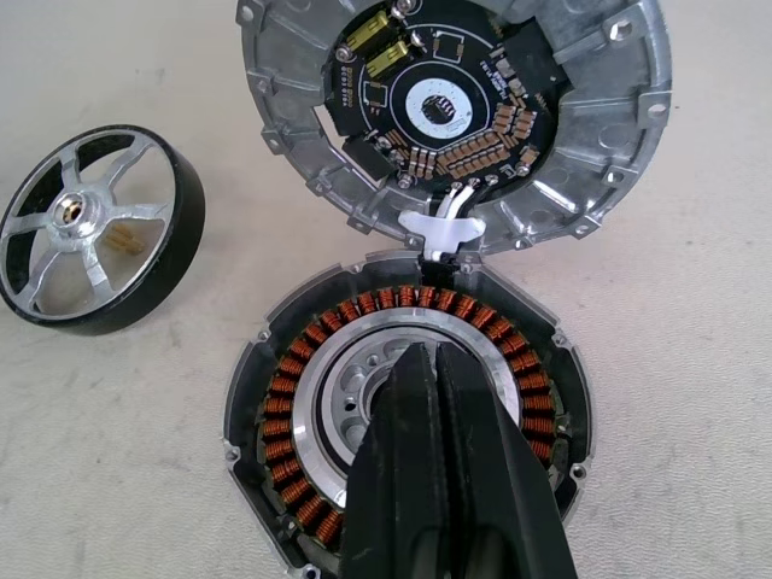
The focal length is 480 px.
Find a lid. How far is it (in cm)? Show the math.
Position in the image: (497, 123)
Endpoints: (264, 129), (662, 129)
Apparent size = 662 - 264 = 398 px
Real size: about 9.0 cm
Distance from the camera = focal length * real size / apparent size = 480 * 9.0 / 398 = 10.9 cm
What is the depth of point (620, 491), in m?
0.128
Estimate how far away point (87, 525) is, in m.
0.138
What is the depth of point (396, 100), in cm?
11.1
